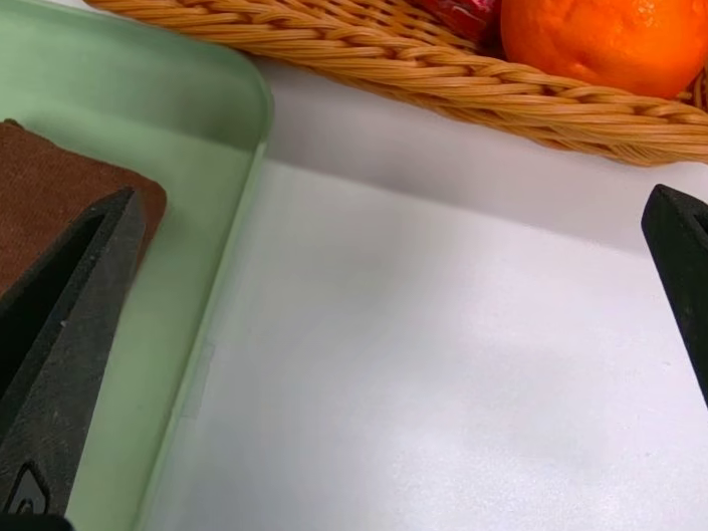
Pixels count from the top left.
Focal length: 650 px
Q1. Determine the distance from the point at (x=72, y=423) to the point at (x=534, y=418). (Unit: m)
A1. Approx. 0.22 m

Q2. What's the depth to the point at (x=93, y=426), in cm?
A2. Approx. 26 cm

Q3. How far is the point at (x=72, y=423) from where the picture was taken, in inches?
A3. Approx. 3 in

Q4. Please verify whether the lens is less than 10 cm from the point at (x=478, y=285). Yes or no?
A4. No

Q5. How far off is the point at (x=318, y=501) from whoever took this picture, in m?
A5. Approx. 0.26 m

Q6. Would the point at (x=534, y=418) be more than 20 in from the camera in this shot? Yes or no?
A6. No

